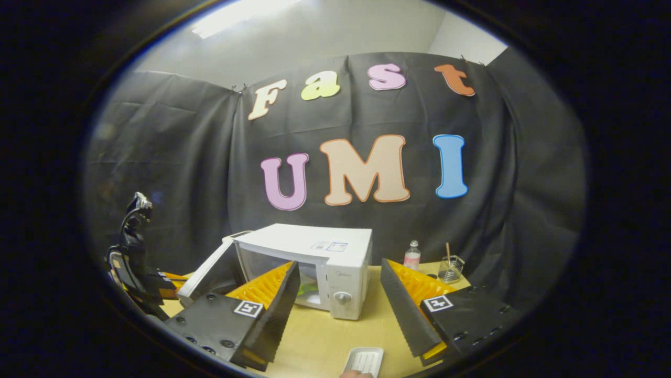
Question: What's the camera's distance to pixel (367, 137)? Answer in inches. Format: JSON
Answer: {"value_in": 26.5}

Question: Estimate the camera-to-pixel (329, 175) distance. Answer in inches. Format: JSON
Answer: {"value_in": 28.6}

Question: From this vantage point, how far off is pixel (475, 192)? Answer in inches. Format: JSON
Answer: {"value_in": 21.7}

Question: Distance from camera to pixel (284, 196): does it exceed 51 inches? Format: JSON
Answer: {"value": false}

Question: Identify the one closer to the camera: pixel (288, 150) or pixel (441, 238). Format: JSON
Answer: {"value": "pixel (441, 238)"}

